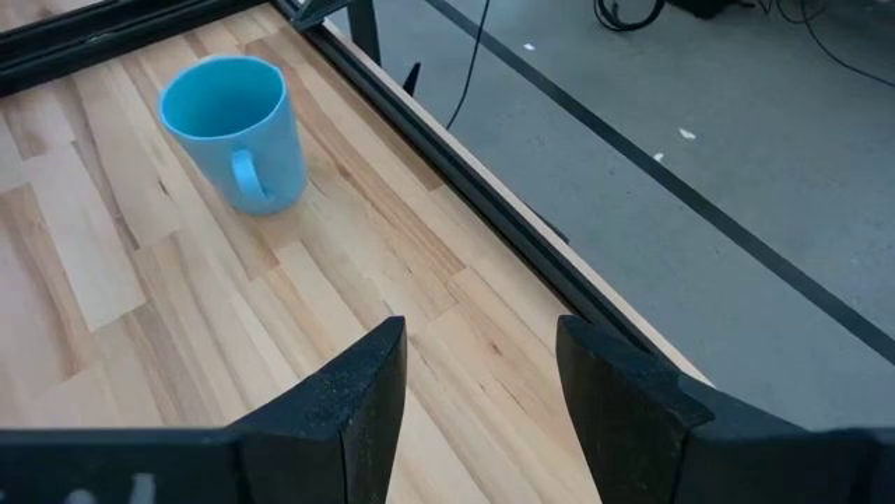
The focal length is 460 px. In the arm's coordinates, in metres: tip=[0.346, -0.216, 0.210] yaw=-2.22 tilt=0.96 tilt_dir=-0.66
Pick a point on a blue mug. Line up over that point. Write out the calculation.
Blue mug: pixel (225, 111)
Spot straight below the gripper: (462, 474)
Error right in the image ≈ -0.192 m
Error up in the image ≈ 0.258 m
Image right, in the arm's axes = (cos(yaw), sin(yaw)) = (cos(-2.22), sin(-2.22)) = (-0.605, -0.797)
Image up, in the arm's axes = (-sin(yaw), cos(yaw)) = (0.797, -0.605)
Move = error right × image right + error up × image up = -0.192 × (-0.605, -0.797) + 0.258 × (0.797, -0.605) = (0.322, -0.003) m
Goal = tip + move = (0.346, -0.216) + (0.322, -0.003) = (0.668, -0.219) m
Length of the move = √(0.322² + (-0.003)²) = 0.322 m
Lined up already (within 0.02 m)? 0.322 ≥ 0.02, so no
